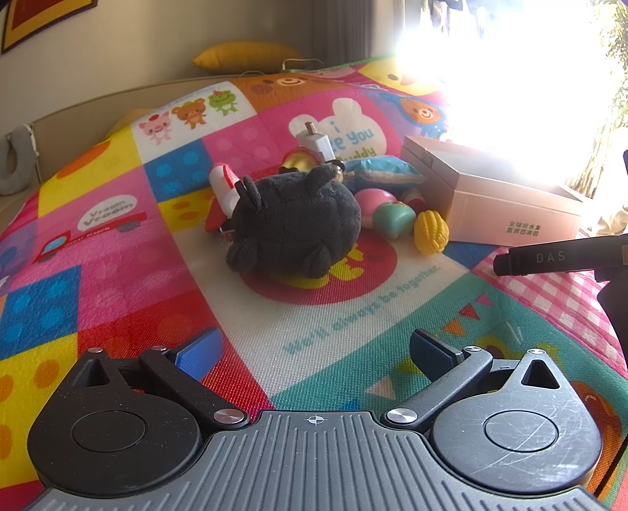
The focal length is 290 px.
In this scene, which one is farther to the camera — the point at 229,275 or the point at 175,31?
the point at 175,31

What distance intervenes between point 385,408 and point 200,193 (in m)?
0.32

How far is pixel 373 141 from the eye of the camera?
438mm

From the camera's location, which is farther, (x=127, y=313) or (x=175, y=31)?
(x=175, y=31)

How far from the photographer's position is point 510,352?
0.15 metres

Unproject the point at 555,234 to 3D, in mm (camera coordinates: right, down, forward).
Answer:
(272, -29, 249)

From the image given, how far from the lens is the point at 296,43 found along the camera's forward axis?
104.1cm

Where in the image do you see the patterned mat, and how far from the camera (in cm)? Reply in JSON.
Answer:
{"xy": [118, 252], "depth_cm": 22.5}

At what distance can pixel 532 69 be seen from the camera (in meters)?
1.43

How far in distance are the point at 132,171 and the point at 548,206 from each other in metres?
0.53

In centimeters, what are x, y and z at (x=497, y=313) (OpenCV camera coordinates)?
(13.0, 3.9, 17.9)

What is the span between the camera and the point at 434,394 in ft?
0.23

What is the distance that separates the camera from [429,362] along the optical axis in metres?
0.11

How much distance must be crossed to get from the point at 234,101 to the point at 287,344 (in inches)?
16.46

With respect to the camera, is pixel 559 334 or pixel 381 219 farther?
pixel 381 219

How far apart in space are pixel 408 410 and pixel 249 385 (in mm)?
90

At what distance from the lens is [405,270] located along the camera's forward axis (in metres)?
0.22

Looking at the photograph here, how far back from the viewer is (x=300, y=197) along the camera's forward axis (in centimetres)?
17.7
